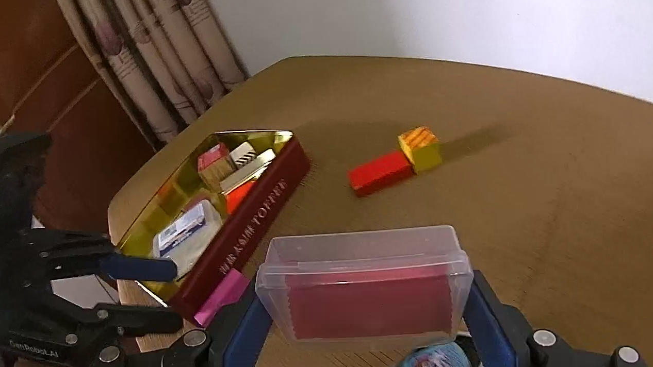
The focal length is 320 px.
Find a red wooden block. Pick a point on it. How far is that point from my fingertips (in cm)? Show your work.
Where the fingertips would meet: at (371, 280), depth ~ 12.9 cm
Red wooden block: at (389, 168), depth ~ 30.5 cm
Forward = object depth - fingertip depth = 30.5 - 12.9 = 17.6 cm
Right of the fingertips ~ 1.9 cm
Down from the fingertips ~ -6.0 cm
Total distance = sqrt(forward**2 + right**2 + down**2) = sqrt(17.6**2 + 1.9**2 + (-6.0)**2) = 18.7 cm
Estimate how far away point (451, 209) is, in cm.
26.6
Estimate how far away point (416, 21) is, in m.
0.432
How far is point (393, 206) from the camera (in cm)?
28.8
